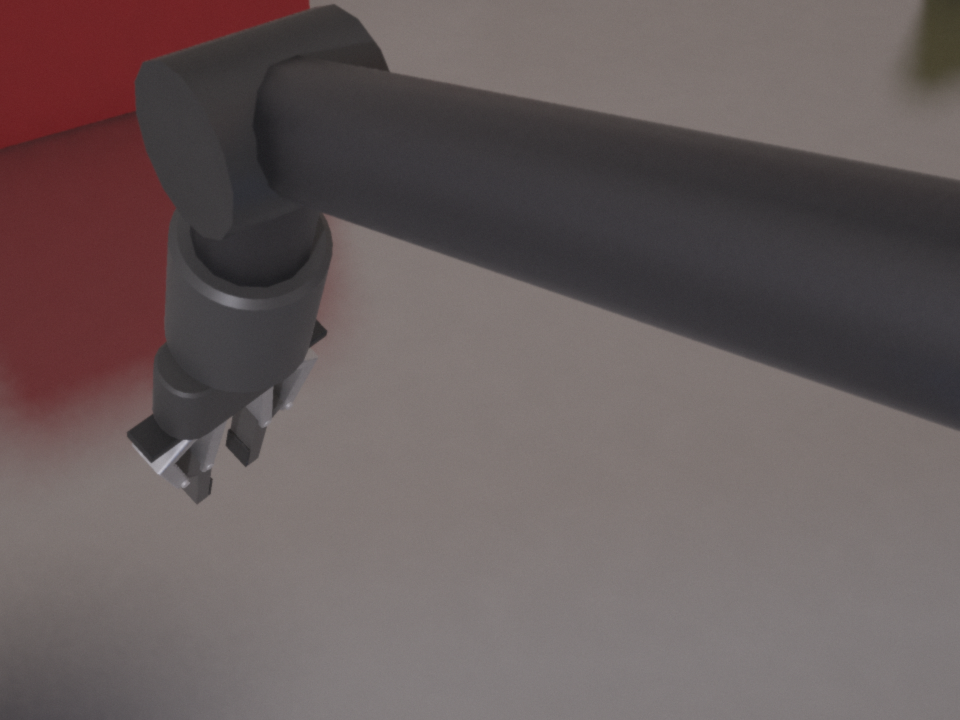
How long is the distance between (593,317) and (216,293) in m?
1.620

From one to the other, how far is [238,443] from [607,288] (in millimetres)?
413

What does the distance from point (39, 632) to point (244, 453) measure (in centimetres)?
102.6

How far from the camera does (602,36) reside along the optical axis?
282.0cm

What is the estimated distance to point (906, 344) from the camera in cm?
22.6

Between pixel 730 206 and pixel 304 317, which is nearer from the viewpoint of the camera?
pixel 730 206

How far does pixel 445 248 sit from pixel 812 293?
121mm

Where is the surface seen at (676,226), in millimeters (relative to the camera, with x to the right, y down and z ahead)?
(41, -28, 263)

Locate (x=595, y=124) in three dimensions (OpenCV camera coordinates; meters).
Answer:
(0.027, -0.055, 0.294)

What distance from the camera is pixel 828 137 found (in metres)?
2.511

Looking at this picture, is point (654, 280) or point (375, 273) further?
point (375, 273)

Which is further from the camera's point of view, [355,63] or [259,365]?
[259,365]

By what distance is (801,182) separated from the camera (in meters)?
0.248

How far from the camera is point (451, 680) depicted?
1517 mm

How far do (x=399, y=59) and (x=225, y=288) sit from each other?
2335mm

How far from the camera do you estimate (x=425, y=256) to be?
217.0cm

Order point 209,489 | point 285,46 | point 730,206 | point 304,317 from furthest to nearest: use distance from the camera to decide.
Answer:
point 209,489 → point 304,317 → point 285,46 → point 730,206

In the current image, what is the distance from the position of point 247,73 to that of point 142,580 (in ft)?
4.400

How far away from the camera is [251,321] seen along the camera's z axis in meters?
0.471

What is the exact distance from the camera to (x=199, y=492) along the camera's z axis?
0.648m

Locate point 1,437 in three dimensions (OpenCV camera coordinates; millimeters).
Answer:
(-692, 112, 1809)

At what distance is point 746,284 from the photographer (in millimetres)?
251

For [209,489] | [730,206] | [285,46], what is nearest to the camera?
[730,206]
